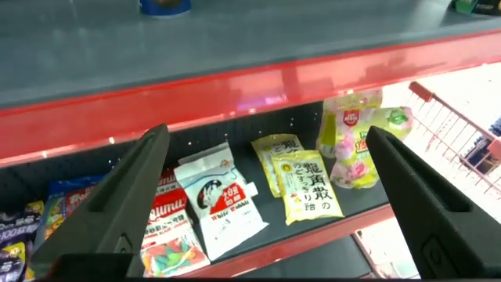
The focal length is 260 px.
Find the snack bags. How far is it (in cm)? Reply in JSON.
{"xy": [305, 188], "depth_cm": 59.9}
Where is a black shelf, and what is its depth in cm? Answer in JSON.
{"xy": [235, 90], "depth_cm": 22.1}
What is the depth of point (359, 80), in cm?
25.4
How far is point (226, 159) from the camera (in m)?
0.623
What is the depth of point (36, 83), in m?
0.202
